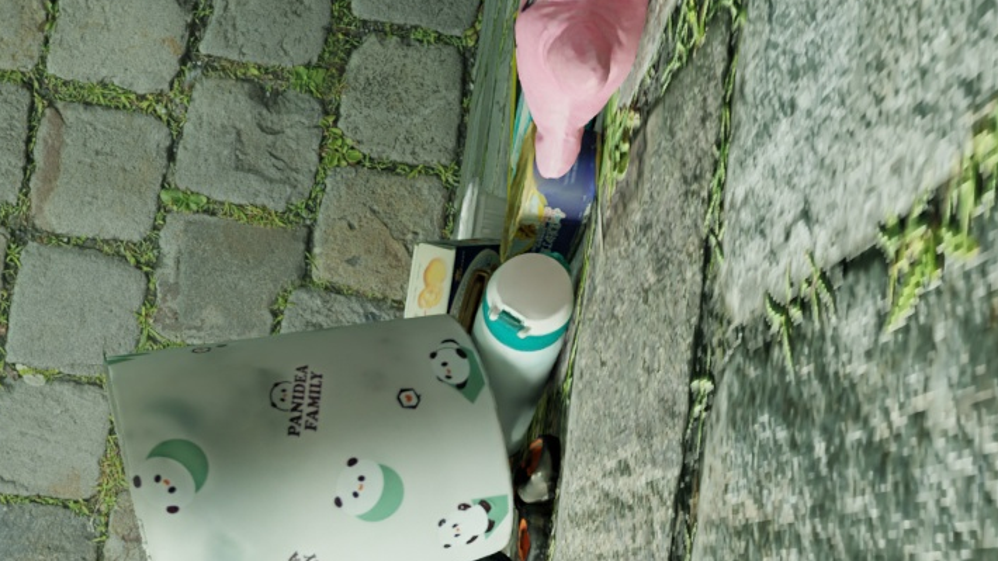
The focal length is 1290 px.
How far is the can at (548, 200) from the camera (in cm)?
92.0
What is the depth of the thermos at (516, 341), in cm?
95.7
